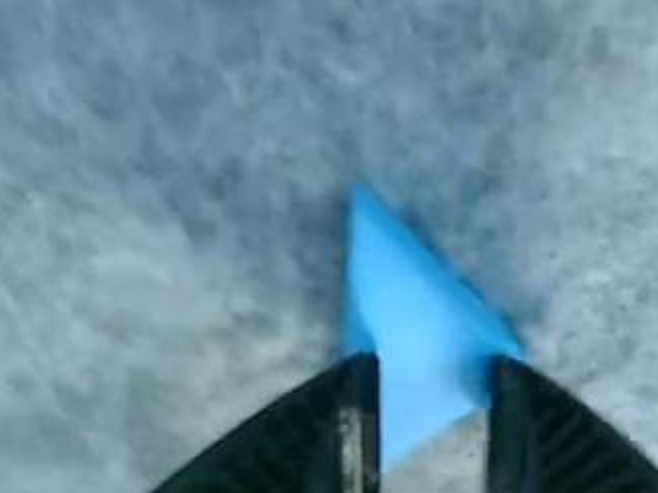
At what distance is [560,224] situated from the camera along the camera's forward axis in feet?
0.371

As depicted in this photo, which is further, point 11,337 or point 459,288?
point 11,337

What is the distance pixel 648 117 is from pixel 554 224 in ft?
0.060

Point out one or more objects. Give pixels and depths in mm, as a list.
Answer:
- light blue triangle (411, 314): 115 mm

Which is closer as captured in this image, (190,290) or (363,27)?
(363,27)

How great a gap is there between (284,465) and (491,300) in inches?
1.39

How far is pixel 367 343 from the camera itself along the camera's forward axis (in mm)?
119

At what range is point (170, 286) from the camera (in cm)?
12.8

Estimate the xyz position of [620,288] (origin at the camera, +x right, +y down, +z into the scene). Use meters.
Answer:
(0.038, 0.006, 0.116)

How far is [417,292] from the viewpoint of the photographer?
115 millimetres

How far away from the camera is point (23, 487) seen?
0.503 feet

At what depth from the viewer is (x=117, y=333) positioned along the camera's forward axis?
13.4 cm

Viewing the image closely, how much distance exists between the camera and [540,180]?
0.110m

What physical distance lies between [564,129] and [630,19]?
0.015m

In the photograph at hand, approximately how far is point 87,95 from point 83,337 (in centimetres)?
3.7

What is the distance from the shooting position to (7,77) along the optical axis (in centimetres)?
11.6

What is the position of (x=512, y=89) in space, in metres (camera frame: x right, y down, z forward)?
(0.022, -0.019, 0.105)
